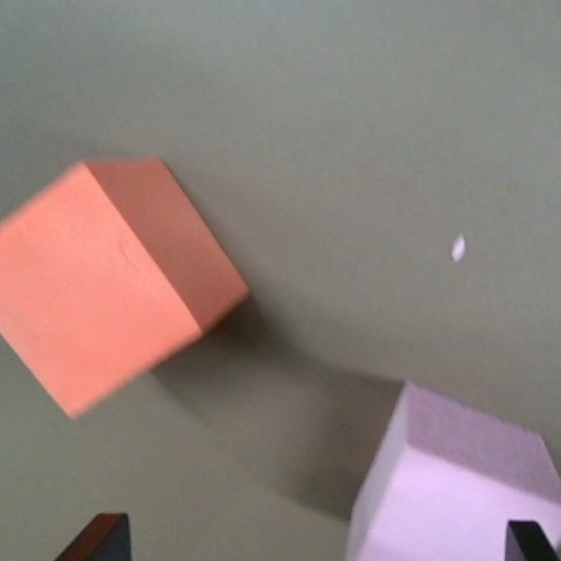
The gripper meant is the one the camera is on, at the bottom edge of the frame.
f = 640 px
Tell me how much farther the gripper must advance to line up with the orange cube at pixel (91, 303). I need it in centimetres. 3.8
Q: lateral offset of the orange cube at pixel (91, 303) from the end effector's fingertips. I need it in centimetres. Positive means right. -7.2
